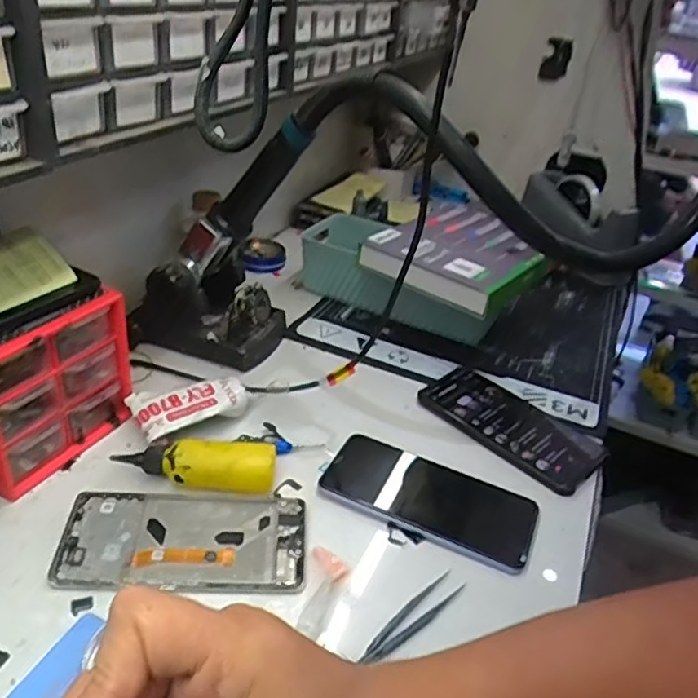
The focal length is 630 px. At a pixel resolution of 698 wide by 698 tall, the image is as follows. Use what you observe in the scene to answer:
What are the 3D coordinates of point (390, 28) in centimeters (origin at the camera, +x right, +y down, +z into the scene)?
(5.5, -42.5, 83.8)

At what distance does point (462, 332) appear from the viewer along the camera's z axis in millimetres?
707

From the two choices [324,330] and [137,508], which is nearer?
[137,508]

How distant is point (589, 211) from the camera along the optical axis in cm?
104.1

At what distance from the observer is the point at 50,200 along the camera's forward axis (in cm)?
53.5

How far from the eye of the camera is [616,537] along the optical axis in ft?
5.163

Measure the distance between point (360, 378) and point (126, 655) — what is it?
45.3cm

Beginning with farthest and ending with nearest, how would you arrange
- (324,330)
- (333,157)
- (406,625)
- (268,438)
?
(333,157) > (324,330) > (268,438) > (406,625)

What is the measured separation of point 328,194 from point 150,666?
0.933 metres

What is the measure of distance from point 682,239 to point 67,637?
0.484 m

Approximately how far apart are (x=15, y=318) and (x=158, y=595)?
0.968 feet

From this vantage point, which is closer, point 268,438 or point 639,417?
point 268,438

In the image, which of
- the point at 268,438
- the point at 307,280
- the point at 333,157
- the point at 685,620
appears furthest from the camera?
the point at 333,157

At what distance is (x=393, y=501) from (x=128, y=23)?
1.273ft

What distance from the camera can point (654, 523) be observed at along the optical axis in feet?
5.044

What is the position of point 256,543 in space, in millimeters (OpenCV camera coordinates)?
(-64, 136, 439)

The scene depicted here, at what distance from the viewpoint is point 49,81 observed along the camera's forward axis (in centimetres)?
35.6

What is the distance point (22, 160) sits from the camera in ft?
1.175

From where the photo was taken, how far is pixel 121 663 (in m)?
0.193

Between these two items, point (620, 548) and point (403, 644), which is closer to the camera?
point (403, 644)

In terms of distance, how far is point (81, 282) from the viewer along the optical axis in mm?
474

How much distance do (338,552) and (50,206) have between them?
1.227ft

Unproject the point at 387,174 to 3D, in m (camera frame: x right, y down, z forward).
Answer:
(0.069, -0.314, 1.131)
